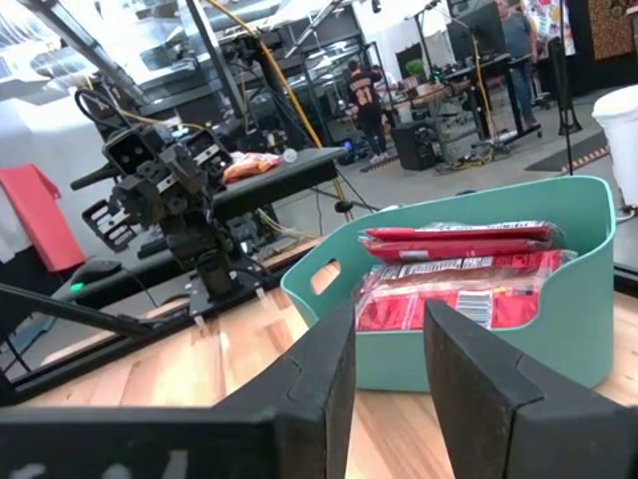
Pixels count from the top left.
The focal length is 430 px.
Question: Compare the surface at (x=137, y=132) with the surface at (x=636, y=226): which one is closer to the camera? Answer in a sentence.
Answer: Pretty sure it's the surface at (x=137, y=132).

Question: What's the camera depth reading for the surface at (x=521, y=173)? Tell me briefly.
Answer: 3.46 m from the camera.

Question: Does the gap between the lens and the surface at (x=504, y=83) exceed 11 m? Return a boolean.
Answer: false

